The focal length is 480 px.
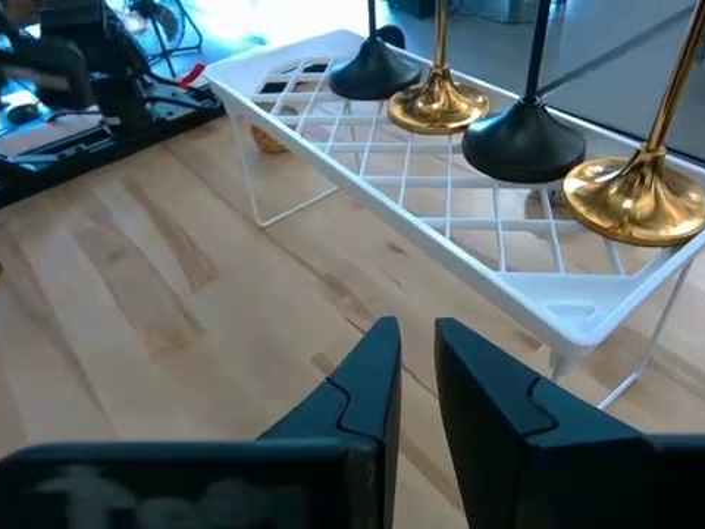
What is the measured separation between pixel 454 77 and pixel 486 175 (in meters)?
0.108

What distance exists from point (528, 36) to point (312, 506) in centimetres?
349.4

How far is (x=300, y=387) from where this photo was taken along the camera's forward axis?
1.132 feet

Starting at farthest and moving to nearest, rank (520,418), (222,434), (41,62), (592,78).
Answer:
(592,78) > (41,62) > (222,434) > (520,418)

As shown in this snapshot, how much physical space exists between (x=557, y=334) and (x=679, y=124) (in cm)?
255.6

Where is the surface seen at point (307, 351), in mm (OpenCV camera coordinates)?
(-33, 66, 366)

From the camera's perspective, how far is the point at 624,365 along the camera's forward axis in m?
0.324

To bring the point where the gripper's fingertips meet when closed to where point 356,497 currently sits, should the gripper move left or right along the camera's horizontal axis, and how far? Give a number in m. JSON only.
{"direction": "left", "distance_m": 0.017}

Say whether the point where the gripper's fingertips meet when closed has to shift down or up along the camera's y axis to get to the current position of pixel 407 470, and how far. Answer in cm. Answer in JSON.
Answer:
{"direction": "down", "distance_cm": 10.8}

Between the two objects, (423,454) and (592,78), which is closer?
(423,454)

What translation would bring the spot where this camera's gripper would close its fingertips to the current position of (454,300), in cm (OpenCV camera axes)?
(6.6, 1.1, 27.6)

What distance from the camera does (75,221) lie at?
52.4cm

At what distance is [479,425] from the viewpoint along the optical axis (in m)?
0.077

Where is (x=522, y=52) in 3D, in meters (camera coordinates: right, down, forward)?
(1.020, -1.274, 2.811)

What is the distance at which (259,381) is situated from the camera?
0.352 metres

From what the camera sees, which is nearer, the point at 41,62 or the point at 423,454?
the point at 423,454

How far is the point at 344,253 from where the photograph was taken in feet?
1.444

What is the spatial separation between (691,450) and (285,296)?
384 millimetres

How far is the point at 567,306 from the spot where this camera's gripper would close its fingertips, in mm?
101

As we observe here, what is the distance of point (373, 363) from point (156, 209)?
49.6 cm

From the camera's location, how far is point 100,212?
0.530m

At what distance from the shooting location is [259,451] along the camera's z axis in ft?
0.118

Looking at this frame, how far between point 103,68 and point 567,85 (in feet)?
8.385

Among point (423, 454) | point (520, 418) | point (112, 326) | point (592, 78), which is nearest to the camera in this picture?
point (520, 418)

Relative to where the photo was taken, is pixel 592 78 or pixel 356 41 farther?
pixel 592 78

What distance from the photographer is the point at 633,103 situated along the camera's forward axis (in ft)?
7.606

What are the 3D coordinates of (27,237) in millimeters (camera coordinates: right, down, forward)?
(-334, -28, 512)
